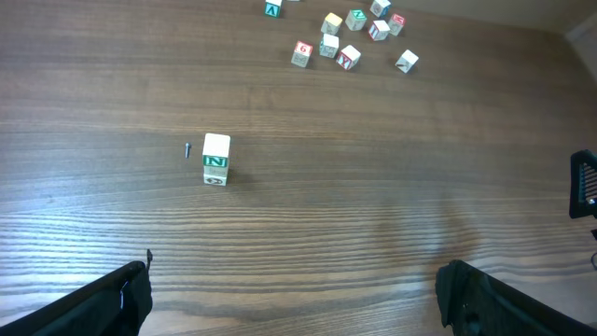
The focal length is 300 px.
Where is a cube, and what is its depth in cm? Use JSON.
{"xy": [349, 56], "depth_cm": 58.4}
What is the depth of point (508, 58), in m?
0.773
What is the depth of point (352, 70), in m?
0.610
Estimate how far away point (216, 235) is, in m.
0.410
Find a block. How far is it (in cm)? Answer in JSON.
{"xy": [303, 48], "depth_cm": 56.0}
